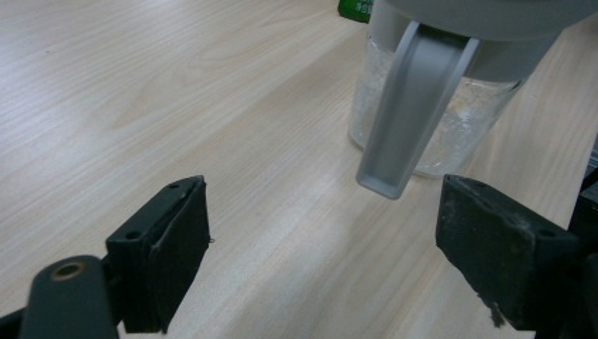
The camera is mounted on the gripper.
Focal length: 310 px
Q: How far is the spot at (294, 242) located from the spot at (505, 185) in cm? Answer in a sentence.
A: As the crow flies, the spot at (294, 242) to the spot at (505, 185) is 12.8 centimeters.
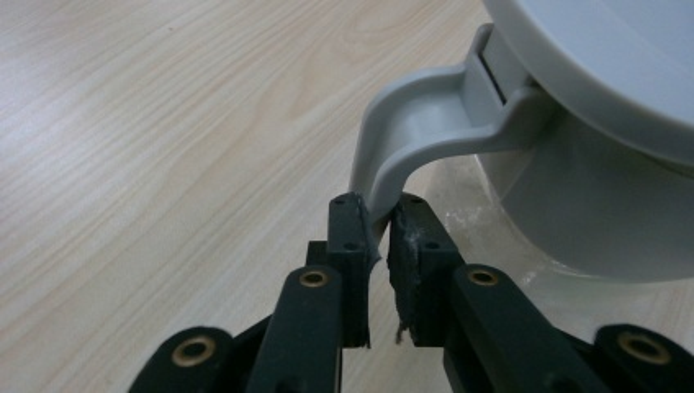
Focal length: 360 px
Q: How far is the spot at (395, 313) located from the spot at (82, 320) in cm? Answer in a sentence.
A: As the crow flies, the spot at (395, 313) to the spot at (82, 320) is 12.1 centimeters.
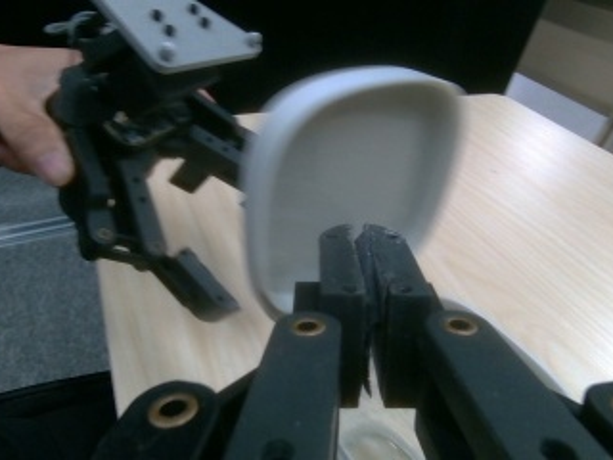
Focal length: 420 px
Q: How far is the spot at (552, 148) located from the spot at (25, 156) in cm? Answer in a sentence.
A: As the crow flies, the spot at (552, 148) to the spot at (25, 156) is 53.5 centimeters.
